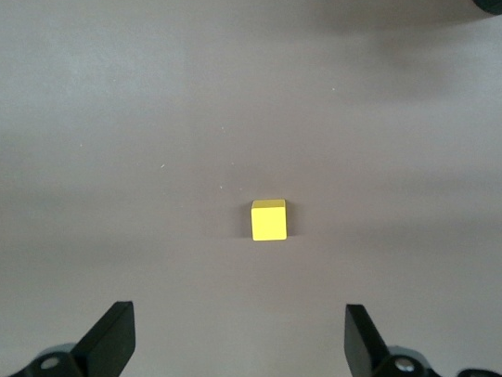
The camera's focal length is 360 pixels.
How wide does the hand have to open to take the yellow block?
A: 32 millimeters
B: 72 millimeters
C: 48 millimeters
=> C: 48 millimeters
